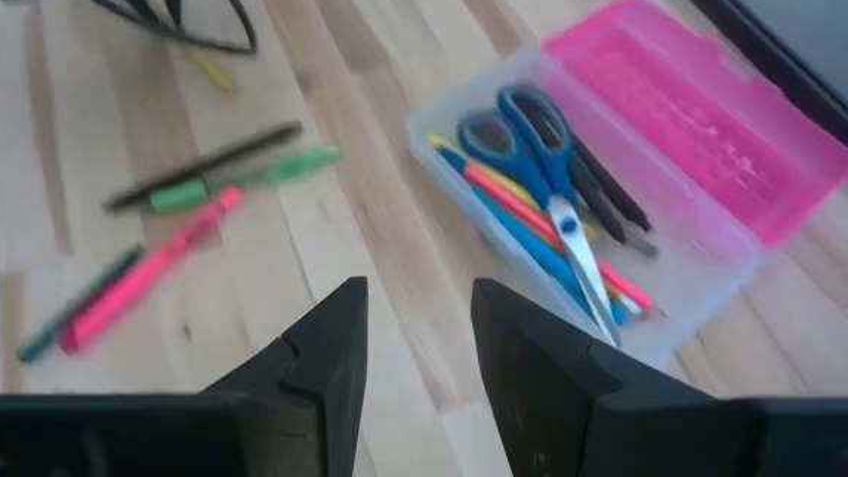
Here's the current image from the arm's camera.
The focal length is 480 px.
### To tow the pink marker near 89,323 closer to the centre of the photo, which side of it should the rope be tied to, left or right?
right

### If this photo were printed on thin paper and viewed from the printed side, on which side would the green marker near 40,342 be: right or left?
left

